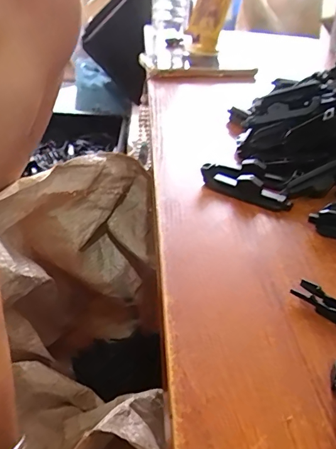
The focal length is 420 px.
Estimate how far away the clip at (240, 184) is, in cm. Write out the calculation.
Opposite edges: (201, 172), (291, 203)
Physical size ≈ 7.5 cm
Size in the image = √((291 - 201)² + (203 - 172)²) = 95 px
Depth = focal length × physical size / size in the image = 420 × 7.5 / 95 = 33.2 cm
